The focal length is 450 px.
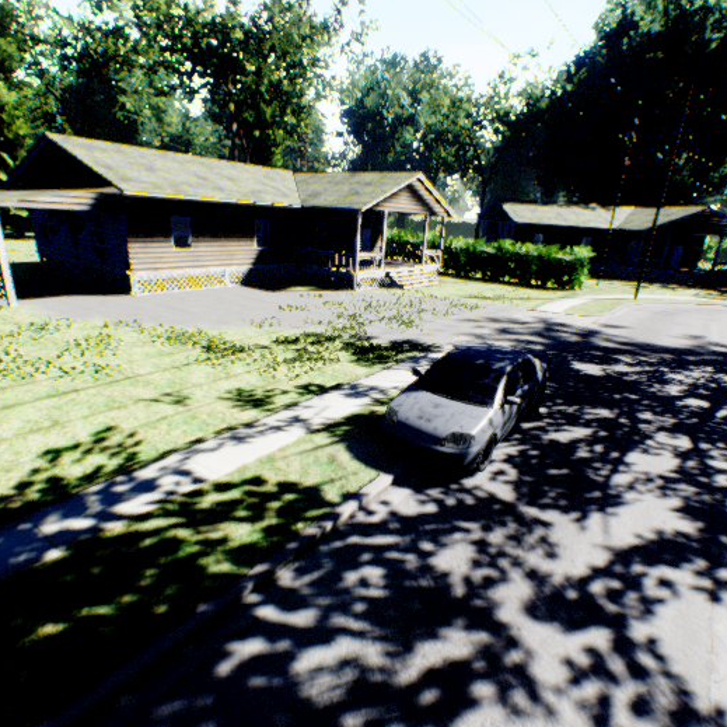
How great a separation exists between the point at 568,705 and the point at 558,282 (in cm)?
3216

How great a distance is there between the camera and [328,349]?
14432mm

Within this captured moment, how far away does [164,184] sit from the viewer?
68.2 ft

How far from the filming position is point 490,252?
34396 mm

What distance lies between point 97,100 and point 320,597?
98236mm

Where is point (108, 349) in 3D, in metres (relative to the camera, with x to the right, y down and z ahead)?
(-7.44, -0.38, 13.31)

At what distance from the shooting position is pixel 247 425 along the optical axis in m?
8.90

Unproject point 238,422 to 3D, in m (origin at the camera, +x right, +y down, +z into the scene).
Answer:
(-2.48, 1.19, 8.98)

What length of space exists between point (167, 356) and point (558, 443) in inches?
415

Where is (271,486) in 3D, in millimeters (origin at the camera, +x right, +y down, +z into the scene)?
(-1429, 1922, 6918)

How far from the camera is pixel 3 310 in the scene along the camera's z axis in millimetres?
17069

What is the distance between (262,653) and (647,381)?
13107mm

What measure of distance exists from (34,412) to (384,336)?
10622 mm

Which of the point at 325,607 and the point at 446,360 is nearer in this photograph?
the point at 325,607

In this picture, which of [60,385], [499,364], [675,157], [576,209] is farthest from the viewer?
[675,157]

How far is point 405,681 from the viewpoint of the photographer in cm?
415

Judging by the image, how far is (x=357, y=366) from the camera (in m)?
13.1

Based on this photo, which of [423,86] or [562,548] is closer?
[562,548]

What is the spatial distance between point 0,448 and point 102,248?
54.6ft

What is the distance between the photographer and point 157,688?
13.2 feet

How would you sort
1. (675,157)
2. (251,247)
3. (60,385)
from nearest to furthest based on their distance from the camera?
(60,385), (251,247), (675,157)

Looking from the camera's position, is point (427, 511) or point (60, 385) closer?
point (427, 511)

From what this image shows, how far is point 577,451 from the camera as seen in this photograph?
28.7 feet
